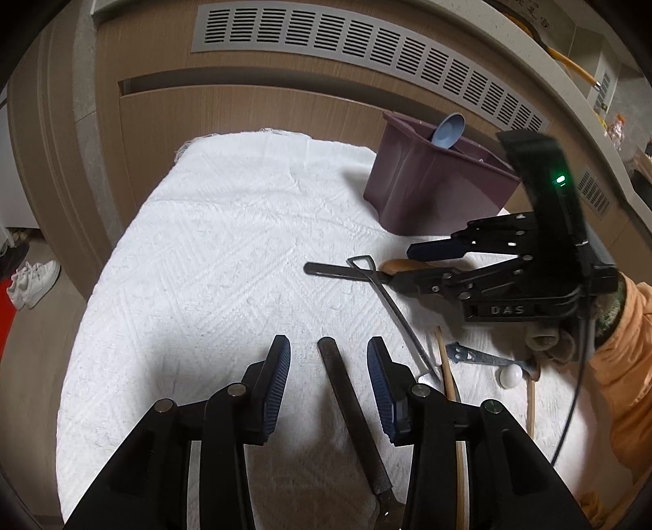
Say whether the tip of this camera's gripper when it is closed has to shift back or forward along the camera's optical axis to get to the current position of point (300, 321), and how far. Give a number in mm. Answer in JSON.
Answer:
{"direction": "forward", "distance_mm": 34}

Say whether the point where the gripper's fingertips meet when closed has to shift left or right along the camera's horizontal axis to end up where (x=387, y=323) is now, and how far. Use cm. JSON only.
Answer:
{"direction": "right", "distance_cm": 4.5}

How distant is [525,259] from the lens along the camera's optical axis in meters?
0.12

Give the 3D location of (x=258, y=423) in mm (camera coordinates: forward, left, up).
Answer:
(68, 22, -47)

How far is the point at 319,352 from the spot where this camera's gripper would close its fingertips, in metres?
0.03

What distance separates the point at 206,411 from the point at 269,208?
0.20 metres

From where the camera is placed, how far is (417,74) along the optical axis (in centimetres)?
24.5

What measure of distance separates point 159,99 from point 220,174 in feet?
0.66

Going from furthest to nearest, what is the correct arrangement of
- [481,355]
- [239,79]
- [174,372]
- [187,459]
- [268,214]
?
[239,79], [268,214], [481,355], [174,372], [187,459]

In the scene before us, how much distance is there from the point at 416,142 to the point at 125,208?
0.53 metres

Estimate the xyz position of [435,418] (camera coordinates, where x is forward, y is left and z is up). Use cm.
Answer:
(6.0, -3.2, -4.2)

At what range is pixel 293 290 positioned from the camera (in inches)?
7.03

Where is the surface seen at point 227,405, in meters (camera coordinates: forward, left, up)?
(0.070, 0.033, -0.043)

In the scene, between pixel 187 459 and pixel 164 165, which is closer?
pixel 187 459

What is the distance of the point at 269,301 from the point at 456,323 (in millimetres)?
154

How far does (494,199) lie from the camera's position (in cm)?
24.2

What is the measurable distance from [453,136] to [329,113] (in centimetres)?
17.3

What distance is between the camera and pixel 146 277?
0.502 feet

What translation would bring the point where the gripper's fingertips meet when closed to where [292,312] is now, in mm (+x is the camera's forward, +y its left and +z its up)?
(37, 23, 9)

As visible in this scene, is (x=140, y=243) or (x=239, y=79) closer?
(x=140, y=243)

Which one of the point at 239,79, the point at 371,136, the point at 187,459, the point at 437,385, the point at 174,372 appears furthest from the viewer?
the point at 371,136

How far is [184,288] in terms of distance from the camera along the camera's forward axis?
15.7 centimetres

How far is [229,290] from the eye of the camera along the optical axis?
0.17 m

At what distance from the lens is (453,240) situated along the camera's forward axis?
198mm

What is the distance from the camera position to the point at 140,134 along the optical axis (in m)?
0.28

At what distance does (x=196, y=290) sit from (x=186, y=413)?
107 mm
